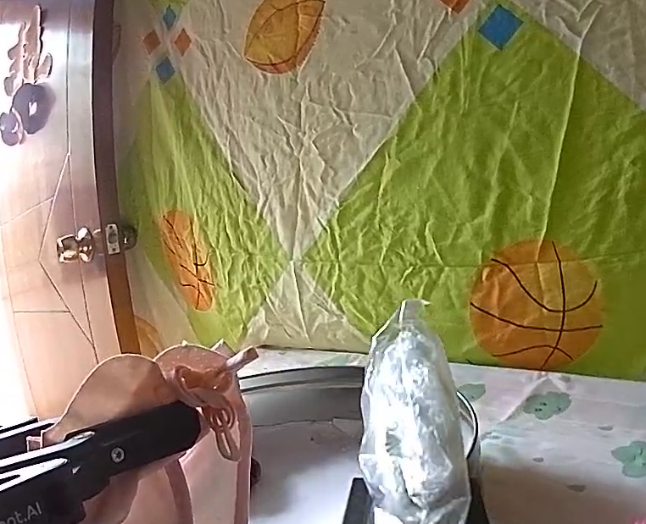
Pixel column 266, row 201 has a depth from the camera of 0.71 m.
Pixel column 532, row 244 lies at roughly 0.49 m from the camera.
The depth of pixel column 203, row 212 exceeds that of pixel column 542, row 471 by 0.47 m.
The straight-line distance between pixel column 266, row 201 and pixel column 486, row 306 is 0.33 m.
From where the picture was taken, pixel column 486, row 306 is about 0.54 m away.
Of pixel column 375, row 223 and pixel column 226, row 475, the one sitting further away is pixel column 375, row 223.
